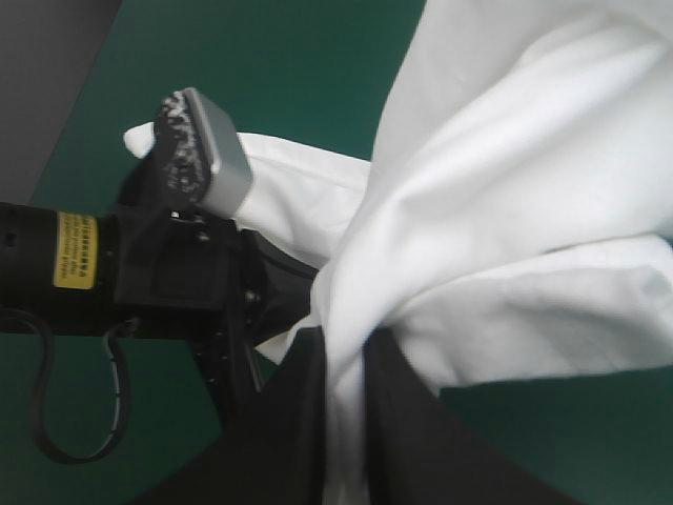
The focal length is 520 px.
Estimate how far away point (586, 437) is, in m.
0.23
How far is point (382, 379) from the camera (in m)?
0.09
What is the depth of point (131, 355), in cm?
46.3
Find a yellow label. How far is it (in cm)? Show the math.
Position in the image: (77, 250)
Edges: (73, 288), (79, 214)
Apparent size = √((79 − 73)² + (288 − 214)²) = 74 px
Real size ≈ 3.3 cm
Depth = focal length × real size ÷ apparent size = 520 × 3.3 ÷ 74 = 23.2 cm
